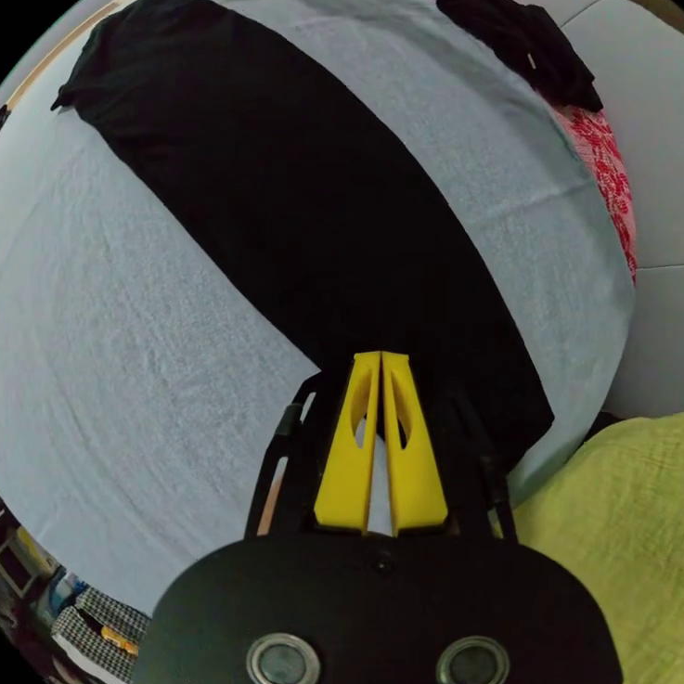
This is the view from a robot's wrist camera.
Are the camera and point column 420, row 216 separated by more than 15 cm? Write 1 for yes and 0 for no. 1
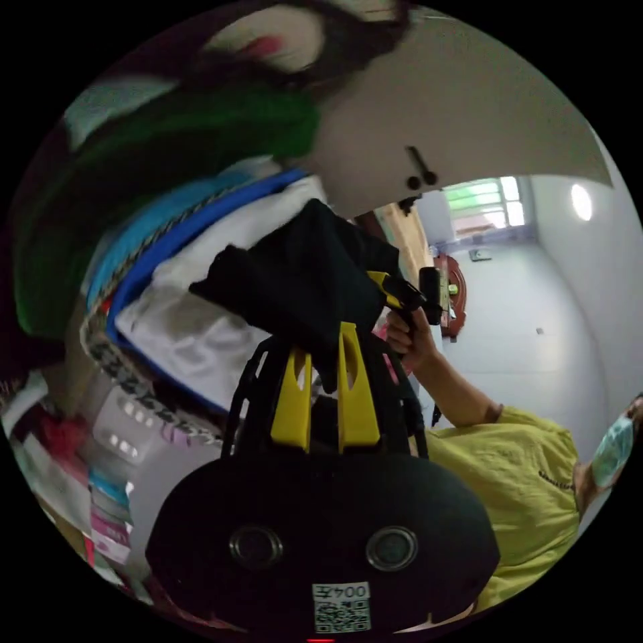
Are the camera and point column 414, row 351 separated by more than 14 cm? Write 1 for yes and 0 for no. 1
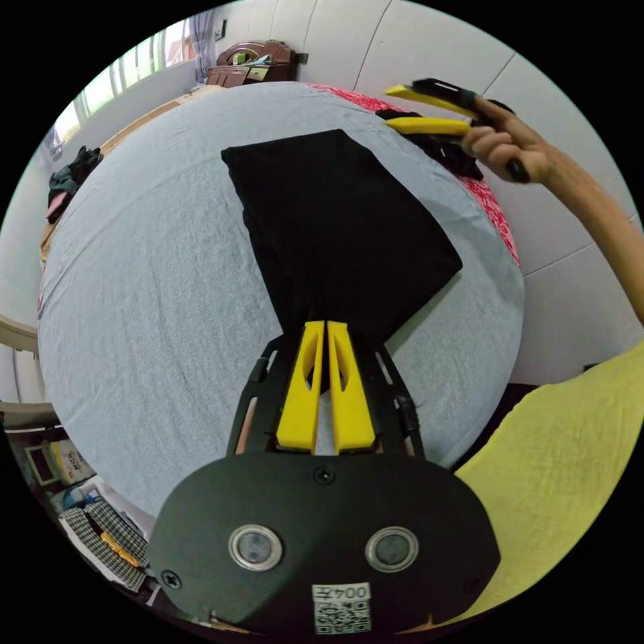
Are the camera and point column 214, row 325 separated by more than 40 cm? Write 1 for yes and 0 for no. 0
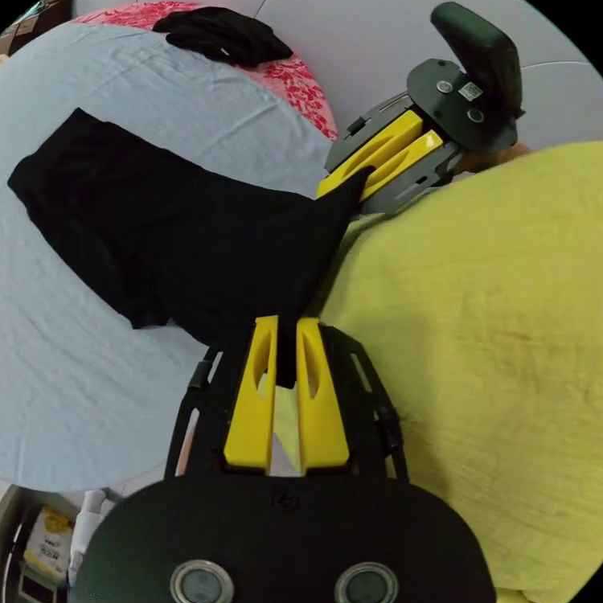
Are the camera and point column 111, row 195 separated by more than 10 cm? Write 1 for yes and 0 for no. 1
